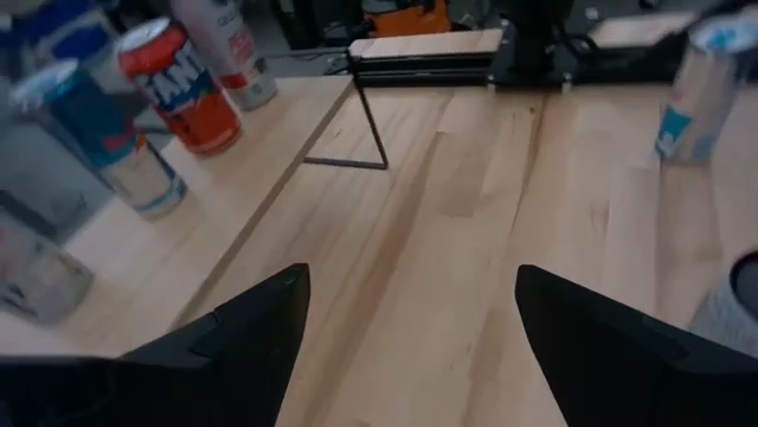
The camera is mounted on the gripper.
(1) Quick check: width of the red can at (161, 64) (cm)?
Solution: Best guess: 6 centimeters.
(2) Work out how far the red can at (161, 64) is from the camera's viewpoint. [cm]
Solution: The camera is 33 centimeters from the red can at (161, 64).
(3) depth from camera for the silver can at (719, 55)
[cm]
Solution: The depth is 33 centimeters.
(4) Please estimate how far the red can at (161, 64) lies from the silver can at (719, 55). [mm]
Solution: I'd say 489 millimeters.
